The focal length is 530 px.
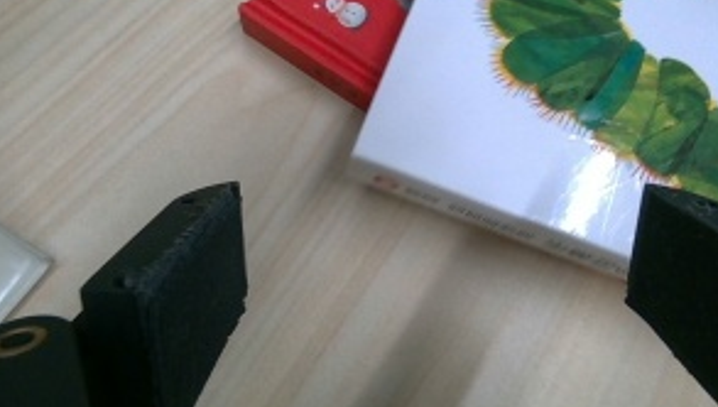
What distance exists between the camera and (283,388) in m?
0.136

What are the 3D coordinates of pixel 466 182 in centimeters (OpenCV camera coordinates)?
(2.7, -0.5, 13.3)

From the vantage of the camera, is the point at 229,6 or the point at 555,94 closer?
the point at 555,94

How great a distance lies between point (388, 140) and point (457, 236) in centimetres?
3.7

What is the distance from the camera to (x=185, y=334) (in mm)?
74

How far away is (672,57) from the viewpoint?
5.94 inches

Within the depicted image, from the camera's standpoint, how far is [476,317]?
5.76 inches

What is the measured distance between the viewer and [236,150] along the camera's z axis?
155 mm

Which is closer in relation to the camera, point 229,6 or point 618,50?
point 618,50

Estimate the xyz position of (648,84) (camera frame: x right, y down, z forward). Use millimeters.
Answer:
(84, -34, 147)

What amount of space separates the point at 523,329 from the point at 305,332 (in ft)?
0.196

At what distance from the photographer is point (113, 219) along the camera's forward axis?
146 mm

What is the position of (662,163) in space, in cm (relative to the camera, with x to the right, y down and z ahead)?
(8.2, -1.1, 13.7)

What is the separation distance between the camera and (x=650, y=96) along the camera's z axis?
0.146 metres

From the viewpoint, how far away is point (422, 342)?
14.3cm

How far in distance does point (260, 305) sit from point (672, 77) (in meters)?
0.133

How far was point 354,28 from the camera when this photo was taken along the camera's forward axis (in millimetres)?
160

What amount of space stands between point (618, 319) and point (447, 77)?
8.5 cm

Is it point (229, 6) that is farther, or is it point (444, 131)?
point (229, 6)

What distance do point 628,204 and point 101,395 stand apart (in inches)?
4.82

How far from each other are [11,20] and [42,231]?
0.224 feet
